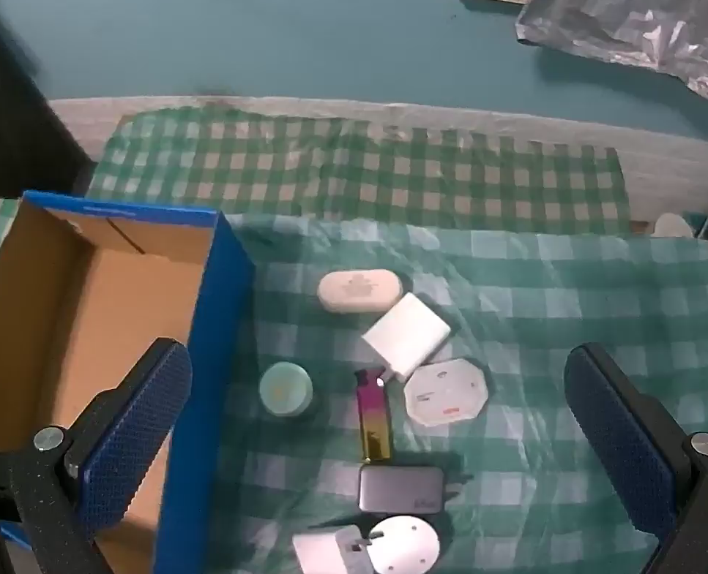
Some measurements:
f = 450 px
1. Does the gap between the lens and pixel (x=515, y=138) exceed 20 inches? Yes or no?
Yes.
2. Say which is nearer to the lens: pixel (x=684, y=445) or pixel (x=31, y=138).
pixel (x=684, y=445)
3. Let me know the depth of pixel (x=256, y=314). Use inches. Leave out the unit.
16.5
